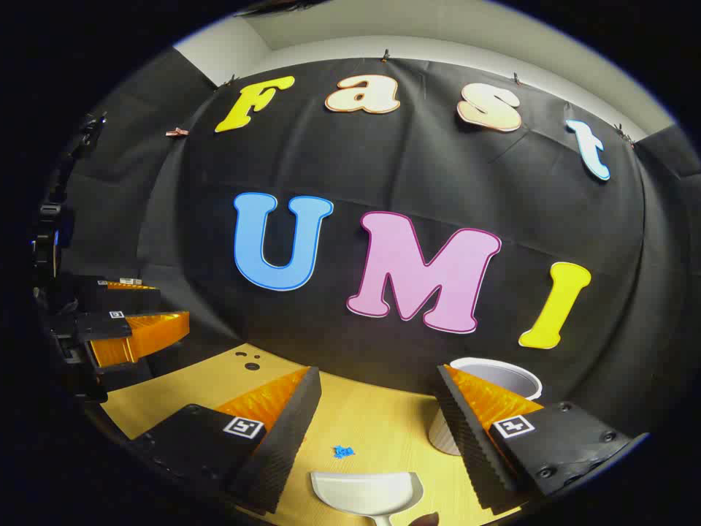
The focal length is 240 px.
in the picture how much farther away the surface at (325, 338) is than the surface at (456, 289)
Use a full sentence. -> Along the viewing axis, the surface at (325, 338) lies beyond the surface at (456, 289) by 14cm.
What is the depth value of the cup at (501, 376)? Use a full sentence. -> From the viewpoint of this photo, the cup at (501, 376) is 43cm away.
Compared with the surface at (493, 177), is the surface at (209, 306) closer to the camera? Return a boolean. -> false
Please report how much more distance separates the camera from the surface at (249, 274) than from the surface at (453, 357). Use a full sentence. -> Relative to the camera, the surface at (249, 274) is deeper than the surface at (453, 357) by 12cm.
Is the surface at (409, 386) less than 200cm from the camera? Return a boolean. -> true
